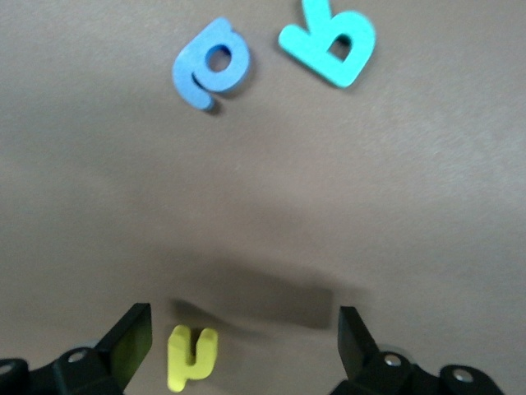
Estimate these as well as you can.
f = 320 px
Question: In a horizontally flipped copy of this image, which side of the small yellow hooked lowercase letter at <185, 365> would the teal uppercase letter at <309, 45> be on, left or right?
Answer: left

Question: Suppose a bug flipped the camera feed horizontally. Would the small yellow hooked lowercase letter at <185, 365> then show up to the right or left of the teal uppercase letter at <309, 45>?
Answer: right

